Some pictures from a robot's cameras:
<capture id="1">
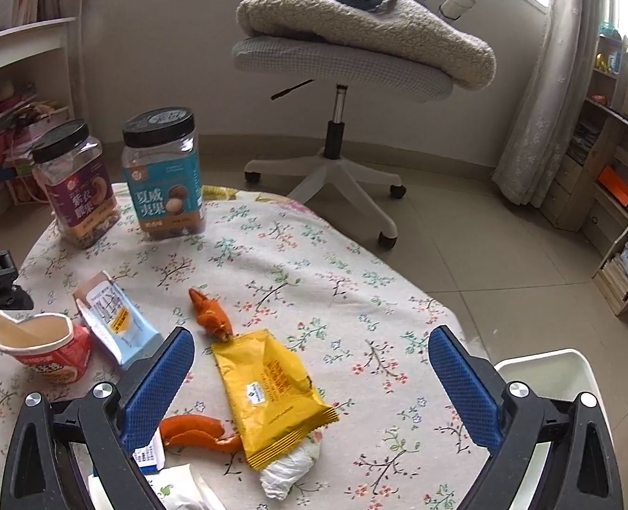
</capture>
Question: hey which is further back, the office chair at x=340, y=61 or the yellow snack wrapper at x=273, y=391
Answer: The office chair

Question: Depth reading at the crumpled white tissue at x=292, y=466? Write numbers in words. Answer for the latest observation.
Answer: Seventeen centimetres

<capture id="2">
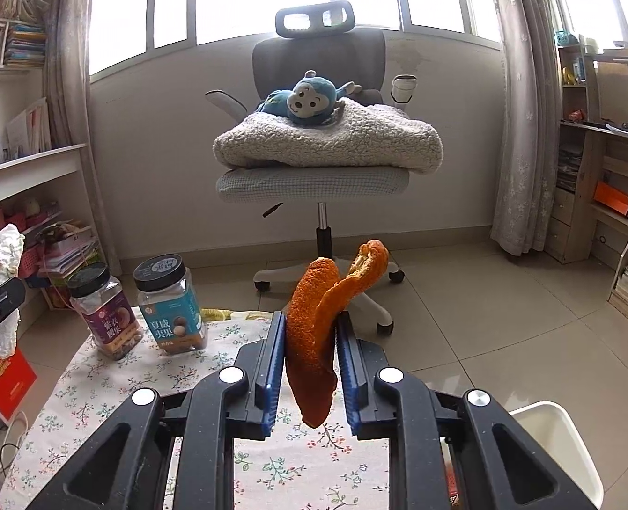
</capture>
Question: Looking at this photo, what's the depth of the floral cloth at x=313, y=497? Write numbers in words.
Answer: Twenty-three centimetres

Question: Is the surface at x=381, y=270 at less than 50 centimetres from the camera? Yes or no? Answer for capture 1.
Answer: Yes

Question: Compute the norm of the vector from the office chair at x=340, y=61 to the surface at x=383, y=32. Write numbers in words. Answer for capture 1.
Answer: Ten centimetres

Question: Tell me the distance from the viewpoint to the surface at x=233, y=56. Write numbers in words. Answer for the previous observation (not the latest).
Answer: Forty-seven centimetres

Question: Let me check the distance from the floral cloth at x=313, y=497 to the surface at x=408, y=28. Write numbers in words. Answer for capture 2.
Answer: One hundred fifty-five centimetres

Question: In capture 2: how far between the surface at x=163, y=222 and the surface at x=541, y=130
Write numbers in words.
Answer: One hundred eighty-one centimetres

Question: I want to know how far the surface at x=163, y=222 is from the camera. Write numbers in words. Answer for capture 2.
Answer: One hundred twenty-seven centimetres

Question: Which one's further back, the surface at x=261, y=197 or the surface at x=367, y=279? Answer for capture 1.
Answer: The surface at x=261, y=197

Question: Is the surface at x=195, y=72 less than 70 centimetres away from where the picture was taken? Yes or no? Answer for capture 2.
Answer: No

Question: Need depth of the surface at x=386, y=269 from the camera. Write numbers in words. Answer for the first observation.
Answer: Forty-three centimetres

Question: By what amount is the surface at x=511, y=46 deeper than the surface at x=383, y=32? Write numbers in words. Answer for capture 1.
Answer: Forty-four centimetres

